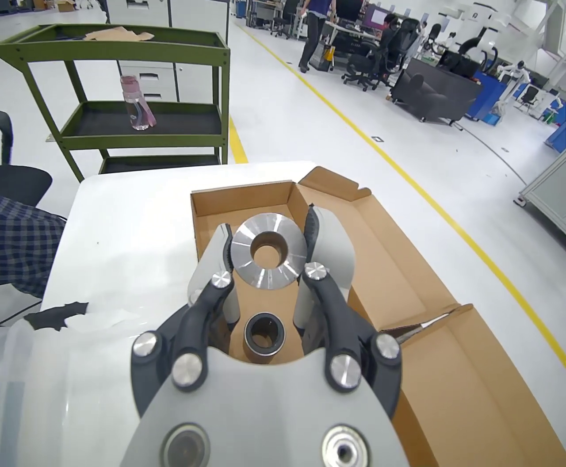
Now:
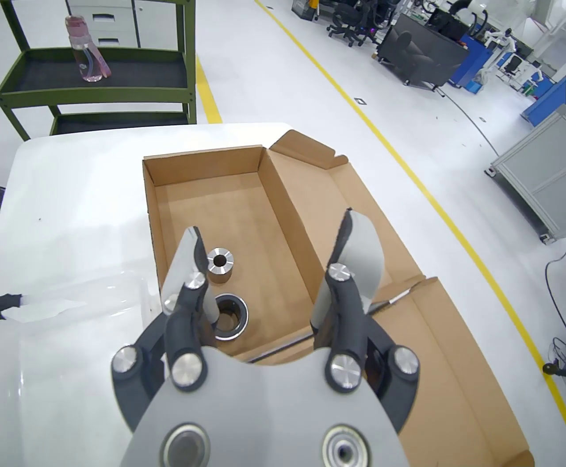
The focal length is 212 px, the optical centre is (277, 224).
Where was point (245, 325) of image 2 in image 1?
[282, 343]
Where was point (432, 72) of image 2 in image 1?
[447, 108]
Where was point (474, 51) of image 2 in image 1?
[488, 85]
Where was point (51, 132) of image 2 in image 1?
[100, 172]
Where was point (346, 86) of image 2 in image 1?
[363, 126]
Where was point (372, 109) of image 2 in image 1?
[390, 145]
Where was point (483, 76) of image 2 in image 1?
[501, 108]
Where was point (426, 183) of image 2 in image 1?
[451, 214]
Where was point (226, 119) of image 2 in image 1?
[252, 159]
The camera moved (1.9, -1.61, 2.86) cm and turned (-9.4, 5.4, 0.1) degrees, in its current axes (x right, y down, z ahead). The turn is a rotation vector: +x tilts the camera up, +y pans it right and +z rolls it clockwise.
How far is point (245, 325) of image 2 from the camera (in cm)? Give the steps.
Match in image 1: (282, 343)
Lens distortion: small
Corrected for the turn = (282, 343) rotated by (9.4, -5.4, -0.1) degrees = (262, 301)
Parallax in y = 301 - 325 = -24 px
Pixels from centre = 301 - 224 = 77 px
Depth = (focal length * move down - pixels from centre * move ahead) / parallax = (212 * (-1.61) - 77 * 2.86) / (-24) = (-341.32 - 220.22) / (-24) = -561.54 / (-24) = 23.4 cm
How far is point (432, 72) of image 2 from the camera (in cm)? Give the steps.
Match in image 1: (447, 108)
Lens distortion: too large to triangulate
Estimated depth: about 236.4 cm
